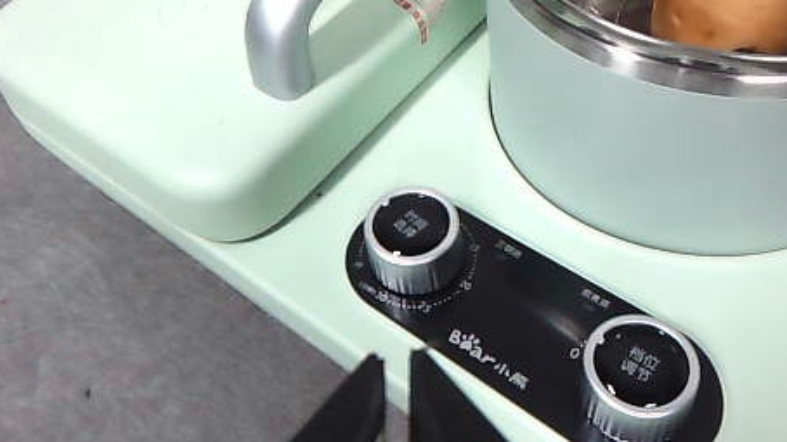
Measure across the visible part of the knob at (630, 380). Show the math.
Real size ≈ 3.1 cm
Edges: (586, 380), (699, 380)
Apparent size = 699 - 586 = 113 px
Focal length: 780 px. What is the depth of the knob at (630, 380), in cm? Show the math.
Distance = focal length * real size / apparent size = 780 * 3.1 / 113 = 21.4 cm
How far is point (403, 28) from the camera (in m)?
0.307
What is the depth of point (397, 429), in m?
0.296
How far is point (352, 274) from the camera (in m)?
0.276
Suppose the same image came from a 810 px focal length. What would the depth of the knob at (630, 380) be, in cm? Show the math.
Distance = focal length * real size / apparent size = 810 * 3.1 / 113 = 22.2 cm
